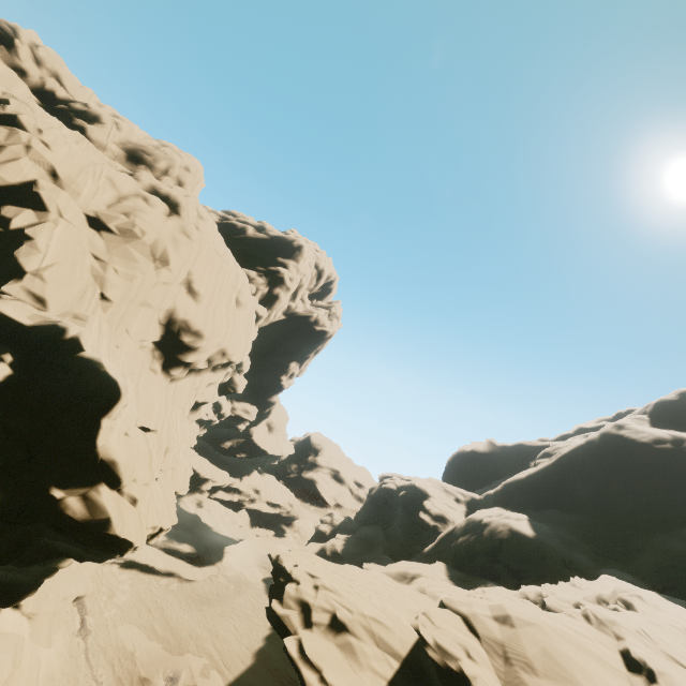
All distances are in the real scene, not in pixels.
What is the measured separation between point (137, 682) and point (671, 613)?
120 ft

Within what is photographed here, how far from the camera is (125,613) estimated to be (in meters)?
31.0

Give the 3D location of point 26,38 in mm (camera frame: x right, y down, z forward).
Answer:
(-27458, -26436, 29734)

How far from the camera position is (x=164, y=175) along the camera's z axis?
30594mm

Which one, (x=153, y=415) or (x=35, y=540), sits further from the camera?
(x=153, y=415)

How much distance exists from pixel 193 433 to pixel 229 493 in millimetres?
27222

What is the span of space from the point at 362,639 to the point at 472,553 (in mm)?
25375

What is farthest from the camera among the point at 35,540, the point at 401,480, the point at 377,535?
the point at 401,480

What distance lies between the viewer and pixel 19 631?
24531 millimetres

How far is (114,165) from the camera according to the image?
26.8 m

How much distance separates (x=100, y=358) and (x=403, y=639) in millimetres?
17250

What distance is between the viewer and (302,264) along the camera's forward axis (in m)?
49.8

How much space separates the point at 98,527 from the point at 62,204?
16.3 m

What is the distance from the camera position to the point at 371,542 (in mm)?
47375

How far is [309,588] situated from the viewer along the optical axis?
55.2 ft

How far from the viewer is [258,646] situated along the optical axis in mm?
32719

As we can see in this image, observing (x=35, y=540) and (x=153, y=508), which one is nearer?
(x=35, y=540)

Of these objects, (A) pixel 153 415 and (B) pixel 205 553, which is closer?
(A) pixel 153 415

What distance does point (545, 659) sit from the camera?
12.7 m

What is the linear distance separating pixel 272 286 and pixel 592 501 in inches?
1845

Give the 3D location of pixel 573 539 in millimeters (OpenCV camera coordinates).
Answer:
(24012, 20447, 35656)

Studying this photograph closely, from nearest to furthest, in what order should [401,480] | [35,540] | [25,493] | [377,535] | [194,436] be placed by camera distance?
[25,493], [35,540], [194,436], [377,535], [401,480]

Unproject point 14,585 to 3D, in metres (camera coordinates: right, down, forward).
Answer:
(-22.03, 16.28, 23.00)
